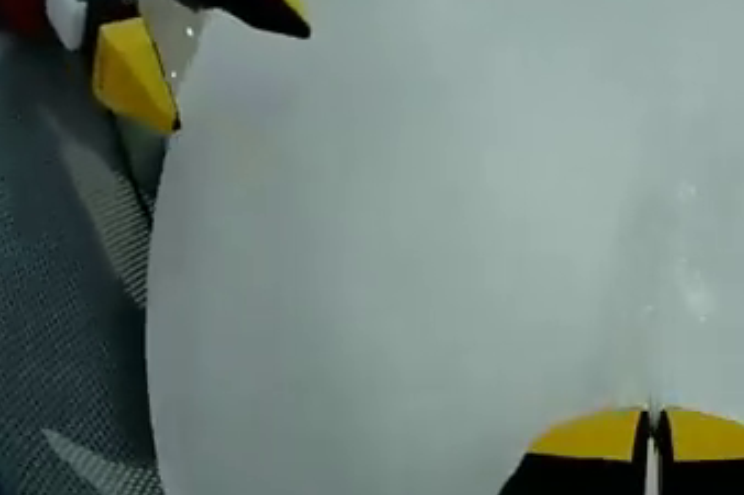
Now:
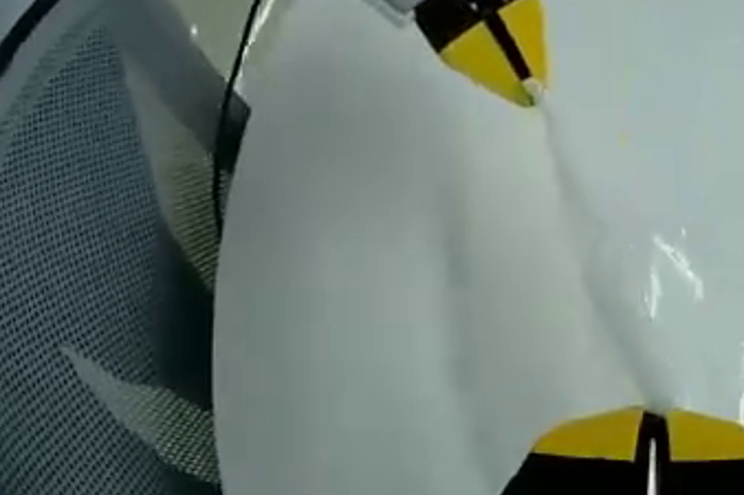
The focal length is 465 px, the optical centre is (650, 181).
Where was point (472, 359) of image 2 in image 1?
[423, 334]
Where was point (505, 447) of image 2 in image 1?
[481, 437]
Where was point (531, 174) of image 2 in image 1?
[468, 116]
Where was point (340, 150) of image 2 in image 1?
[262, 144]
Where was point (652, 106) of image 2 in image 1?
[595, 27]
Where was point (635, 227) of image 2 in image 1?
[597, 145]
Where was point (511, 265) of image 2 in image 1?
[456, 214]
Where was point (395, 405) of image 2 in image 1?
[342, 409]
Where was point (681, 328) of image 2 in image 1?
[676, 246]
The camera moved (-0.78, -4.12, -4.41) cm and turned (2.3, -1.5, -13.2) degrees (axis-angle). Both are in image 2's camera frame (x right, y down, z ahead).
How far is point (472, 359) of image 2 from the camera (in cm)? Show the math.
In image 1: (423, 334)
Lens distortion: too large to triangulate
Depth by eye ~ 19.5 cm
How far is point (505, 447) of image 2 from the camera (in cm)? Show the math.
In image 1: (481, 437)
Lens distortion: too large to triangulate
Depth by eye ~ 17.3 cm
